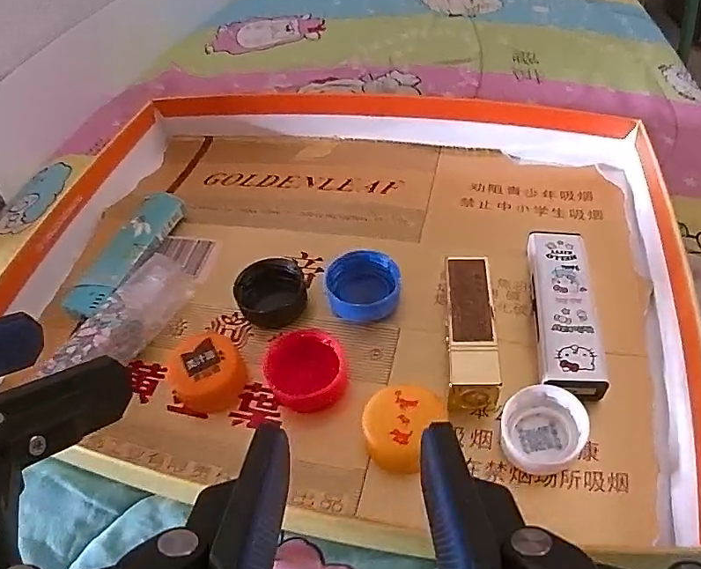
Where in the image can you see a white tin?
(568, 314)

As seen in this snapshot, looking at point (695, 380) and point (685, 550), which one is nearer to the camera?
point (685, 550)

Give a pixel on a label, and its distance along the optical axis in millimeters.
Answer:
(204, 372), 197 millimeters

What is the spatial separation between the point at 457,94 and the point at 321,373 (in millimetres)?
240

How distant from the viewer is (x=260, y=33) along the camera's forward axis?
0.491 m

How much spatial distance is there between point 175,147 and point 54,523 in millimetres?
248

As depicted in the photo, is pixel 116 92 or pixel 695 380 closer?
pixel 695 380

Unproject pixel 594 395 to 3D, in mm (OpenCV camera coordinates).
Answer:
(89, 40, 181)

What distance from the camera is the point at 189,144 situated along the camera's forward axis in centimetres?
33.8

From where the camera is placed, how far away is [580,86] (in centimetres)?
35.7

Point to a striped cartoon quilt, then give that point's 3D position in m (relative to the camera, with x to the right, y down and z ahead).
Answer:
[453,37], at (0.090, -0.217, 0.433)

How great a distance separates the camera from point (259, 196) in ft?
0.944

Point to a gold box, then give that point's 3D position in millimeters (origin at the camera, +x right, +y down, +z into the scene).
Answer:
[471,332], at (43, 17, 189)

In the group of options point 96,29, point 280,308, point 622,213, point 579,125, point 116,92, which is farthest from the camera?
point 116,92

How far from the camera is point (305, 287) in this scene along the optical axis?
22.4cm

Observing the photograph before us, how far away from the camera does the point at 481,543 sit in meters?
0.078

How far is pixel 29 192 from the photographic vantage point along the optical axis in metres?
0.331

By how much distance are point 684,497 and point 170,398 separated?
194 millimetres

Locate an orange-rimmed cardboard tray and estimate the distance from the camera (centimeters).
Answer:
(694, 368), 16.0 centimeters

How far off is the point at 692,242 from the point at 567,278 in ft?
0.305

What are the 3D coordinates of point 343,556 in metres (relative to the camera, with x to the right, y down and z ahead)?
(-0.003, 0.085, 0.155)

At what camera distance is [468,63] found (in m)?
0.391
